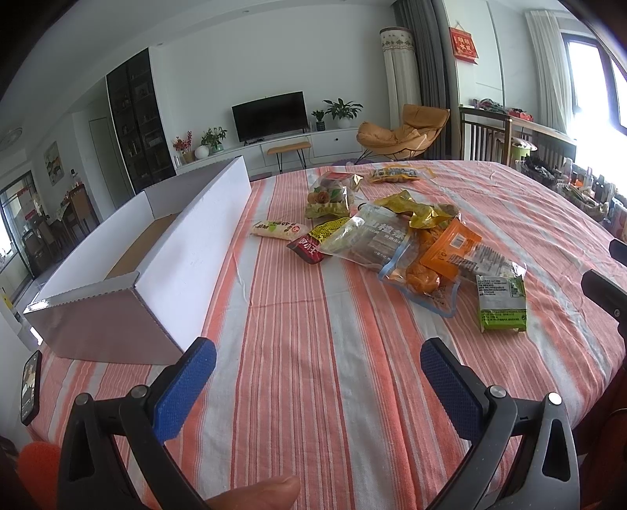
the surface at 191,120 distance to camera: 239.2 cm
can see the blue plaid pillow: No
